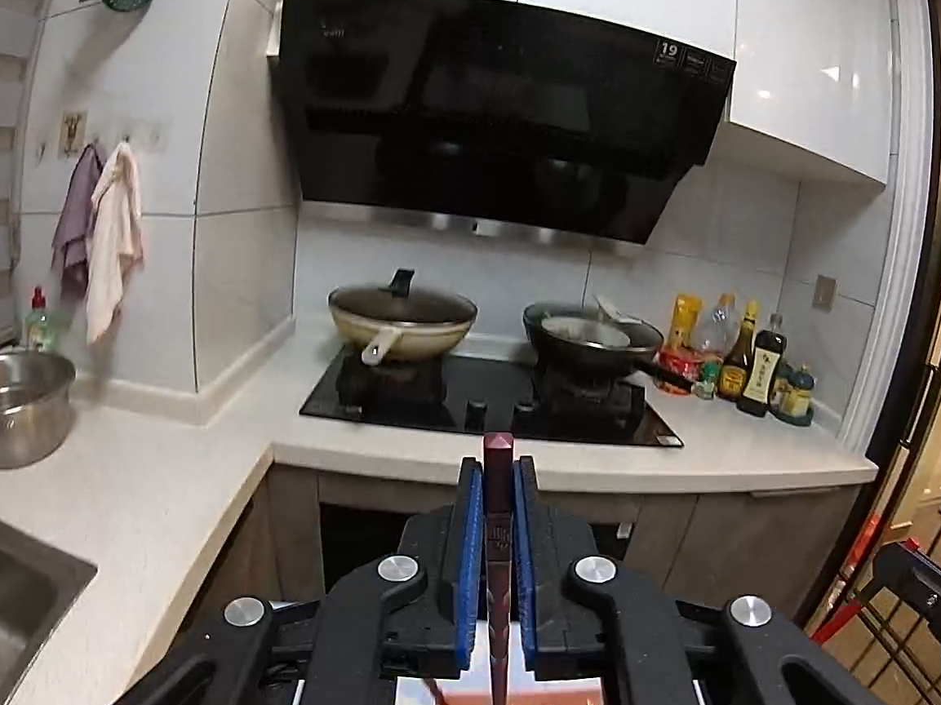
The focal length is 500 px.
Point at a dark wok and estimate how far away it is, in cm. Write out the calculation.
Position in the image: (588, 360)
Opposite edges: (604, 380), (610, 317)
Span in pixels = sqrt((610 - 604)**2 + (380 - 317)**2) = 63 px
Physical span ~ 14.0 cm
Distance from the camera = focal length * physical span / span in pixels = 500 * 14.0 / 63 = 111.1 cm
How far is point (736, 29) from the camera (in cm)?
81.2
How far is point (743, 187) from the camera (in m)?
1.313
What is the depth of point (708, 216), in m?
1.328
